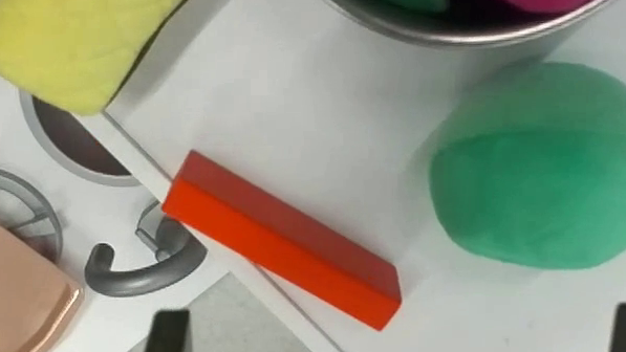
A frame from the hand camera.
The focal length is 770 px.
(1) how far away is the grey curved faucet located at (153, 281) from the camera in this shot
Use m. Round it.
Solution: 0.55 meters
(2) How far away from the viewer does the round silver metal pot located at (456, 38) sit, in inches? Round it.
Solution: 8 inches
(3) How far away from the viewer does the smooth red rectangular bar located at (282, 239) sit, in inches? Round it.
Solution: 10 inches
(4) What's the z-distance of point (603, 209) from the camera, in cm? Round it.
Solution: 22 centimeters
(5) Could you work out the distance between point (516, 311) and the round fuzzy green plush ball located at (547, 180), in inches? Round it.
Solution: 4 inches
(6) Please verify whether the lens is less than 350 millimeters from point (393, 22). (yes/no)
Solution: yes
